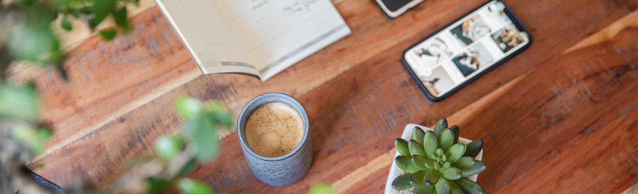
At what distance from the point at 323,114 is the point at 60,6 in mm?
469

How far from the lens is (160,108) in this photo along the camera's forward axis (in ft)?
2.43

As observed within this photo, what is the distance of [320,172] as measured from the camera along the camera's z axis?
0.71 meters

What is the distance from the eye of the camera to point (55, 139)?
2.37 ft

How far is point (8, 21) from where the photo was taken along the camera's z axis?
294 millimetres

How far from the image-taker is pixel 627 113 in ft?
2.40

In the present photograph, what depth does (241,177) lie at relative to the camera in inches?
27.9

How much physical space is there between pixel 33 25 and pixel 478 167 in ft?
1.62

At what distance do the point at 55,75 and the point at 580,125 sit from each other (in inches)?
36.7

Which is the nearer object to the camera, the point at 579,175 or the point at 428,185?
the point at 428,185

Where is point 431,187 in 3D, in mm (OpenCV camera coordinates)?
(155, 125, 577)

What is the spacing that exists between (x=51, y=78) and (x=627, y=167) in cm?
101

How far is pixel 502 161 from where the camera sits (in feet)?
2.33

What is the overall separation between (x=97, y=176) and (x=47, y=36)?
0.50m

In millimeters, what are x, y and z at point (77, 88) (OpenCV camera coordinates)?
(-432, -15, 748)

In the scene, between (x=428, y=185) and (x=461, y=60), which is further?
(x=461, y=60)

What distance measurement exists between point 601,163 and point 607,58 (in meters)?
0.20

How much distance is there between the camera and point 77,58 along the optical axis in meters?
0.77

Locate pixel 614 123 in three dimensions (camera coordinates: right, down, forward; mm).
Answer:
(513, 46, 726)

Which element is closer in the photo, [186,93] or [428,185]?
[428,185]

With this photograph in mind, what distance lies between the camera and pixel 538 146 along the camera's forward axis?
72 cm
